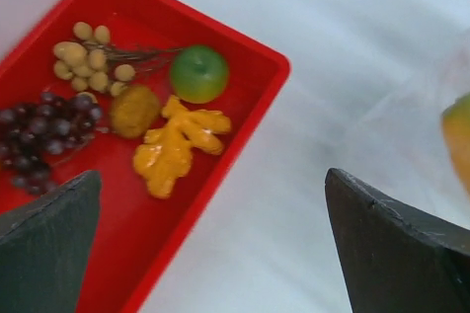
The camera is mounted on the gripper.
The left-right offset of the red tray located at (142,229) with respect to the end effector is 83mm left.
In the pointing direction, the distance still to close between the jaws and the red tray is 112mm.
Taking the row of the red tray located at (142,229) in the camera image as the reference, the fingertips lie above it.
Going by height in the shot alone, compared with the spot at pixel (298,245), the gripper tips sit higher.
